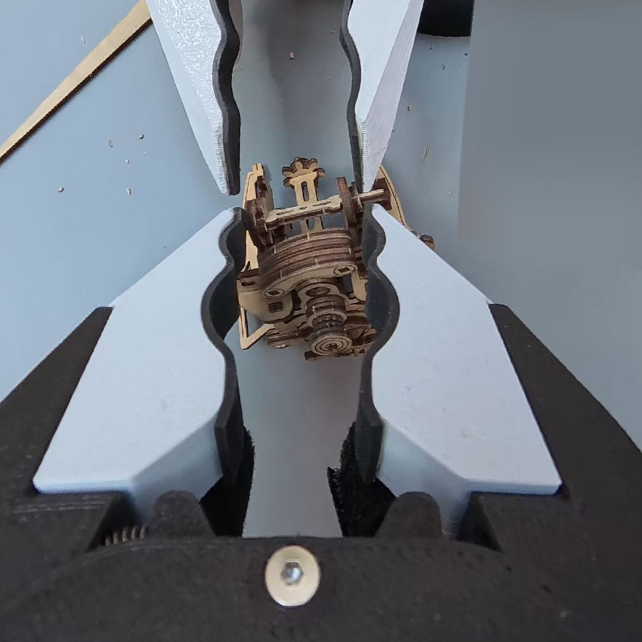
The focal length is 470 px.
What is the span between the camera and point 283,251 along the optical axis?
138 mm

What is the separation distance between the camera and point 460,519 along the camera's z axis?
70 millimetres

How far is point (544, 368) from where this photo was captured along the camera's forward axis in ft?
0.27

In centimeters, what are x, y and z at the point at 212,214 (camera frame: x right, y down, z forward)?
(-4.7, -4.7, 19.3)

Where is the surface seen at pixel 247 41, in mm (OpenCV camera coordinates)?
(-34, -129, 195)

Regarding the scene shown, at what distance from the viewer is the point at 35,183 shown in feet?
0.59

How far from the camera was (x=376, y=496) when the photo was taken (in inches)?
8.07

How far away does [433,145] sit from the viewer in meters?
0.21

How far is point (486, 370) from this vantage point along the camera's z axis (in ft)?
0.27

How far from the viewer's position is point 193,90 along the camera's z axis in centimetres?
13.0

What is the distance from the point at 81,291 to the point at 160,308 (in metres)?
0.11

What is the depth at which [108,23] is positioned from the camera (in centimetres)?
18.3

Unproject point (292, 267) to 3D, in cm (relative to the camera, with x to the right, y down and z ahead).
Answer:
(-0.9, -1.7, 13.5)

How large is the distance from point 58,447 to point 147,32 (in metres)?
0.19

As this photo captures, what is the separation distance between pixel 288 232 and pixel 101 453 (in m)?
0.10
